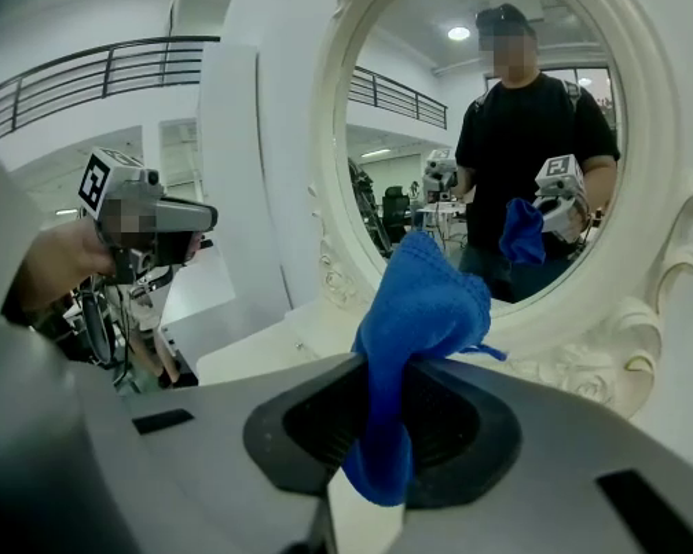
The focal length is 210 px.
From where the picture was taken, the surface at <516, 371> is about 8 inches away.
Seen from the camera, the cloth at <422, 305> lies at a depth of 4 inches.
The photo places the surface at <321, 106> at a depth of 13 inches.
